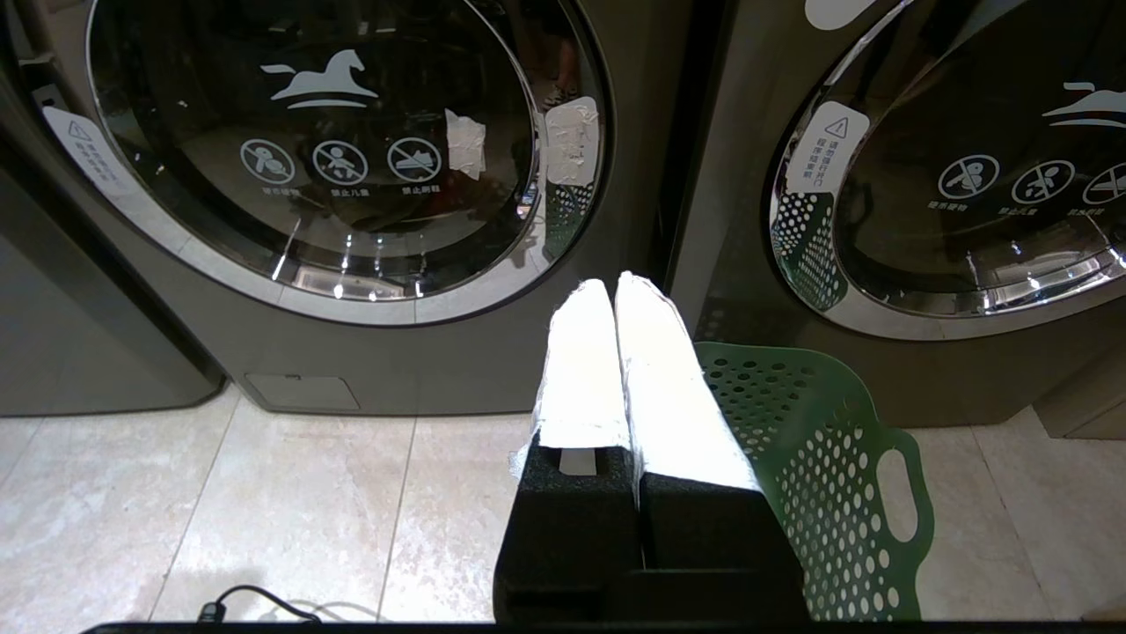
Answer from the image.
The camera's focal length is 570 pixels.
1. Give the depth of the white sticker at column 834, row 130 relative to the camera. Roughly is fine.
51 cm.
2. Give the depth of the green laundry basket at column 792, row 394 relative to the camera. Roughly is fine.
81 cm.
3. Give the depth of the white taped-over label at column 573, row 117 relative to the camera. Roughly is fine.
54 cm.
